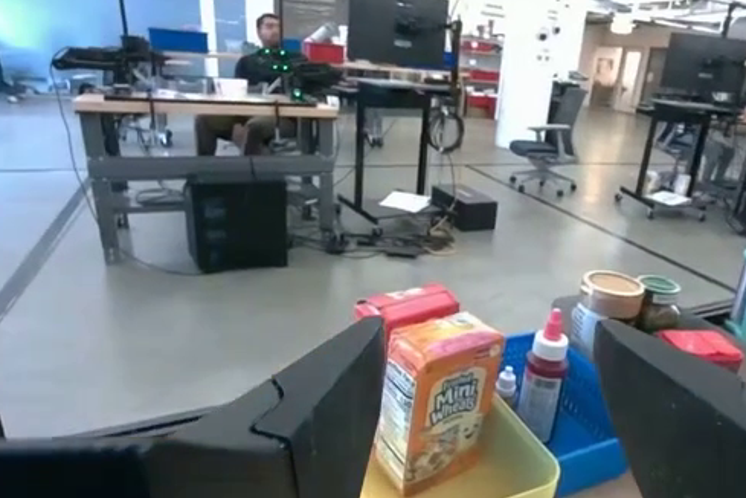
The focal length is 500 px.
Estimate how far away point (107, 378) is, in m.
1.735
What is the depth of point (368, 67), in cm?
300.5
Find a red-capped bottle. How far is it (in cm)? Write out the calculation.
Location: (545, 370)
Edges: (525, 370), (564, 378)
Size in the image = √((564 − 525)² + (378 − 370)²) = 40 px
Physical size ≈ 3.2 cm
Depth = focal length × physical size / size in the image = 500 × 3.2 / 40 = 40.0 cm
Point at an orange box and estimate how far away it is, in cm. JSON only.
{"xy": [447, 349], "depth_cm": 32.6}
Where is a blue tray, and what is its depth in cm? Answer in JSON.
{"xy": [586, 430], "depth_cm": 43.8}
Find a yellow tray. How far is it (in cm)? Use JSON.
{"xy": [481, 489], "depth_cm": 37.1}
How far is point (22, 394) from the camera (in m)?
1.620
